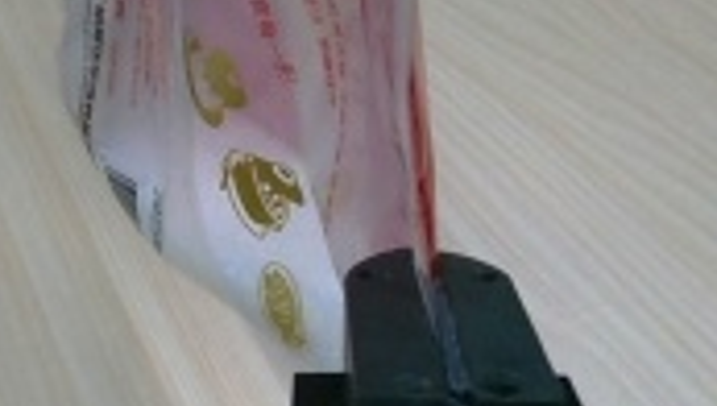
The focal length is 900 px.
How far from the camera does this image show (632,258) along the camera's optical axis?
1.112ft

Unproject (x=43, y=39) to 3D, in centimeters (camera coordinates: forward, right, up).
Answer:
(44.4, -15.4, 8.0)

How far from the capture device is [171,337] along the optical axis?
31.7cm

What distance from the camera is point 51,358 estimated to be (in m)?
0.312

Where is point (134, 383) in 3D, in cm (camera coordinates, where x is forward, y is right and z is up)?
(30.4, -7.7, -6.2)

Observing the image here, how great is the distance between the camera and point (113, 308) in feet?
1.074

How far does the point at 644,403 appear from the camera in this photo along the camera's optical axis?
0.969ft

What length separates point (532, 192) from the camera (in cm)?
36.4

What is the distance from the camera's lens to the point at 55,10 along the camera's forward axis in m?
0.460

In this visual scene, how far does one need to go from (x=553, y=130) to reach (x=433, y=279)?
29.1cm

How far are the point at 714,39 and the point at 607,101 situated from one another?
0.073 m

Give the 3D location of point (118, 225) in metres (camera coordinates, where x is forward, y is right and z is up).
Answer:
(0.356, -0.095, -0.009)

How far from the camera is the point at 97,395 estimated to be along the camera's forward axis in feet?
0.987

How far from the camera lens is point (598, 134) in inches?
15.29

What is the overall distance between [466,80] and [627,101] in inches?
2.82
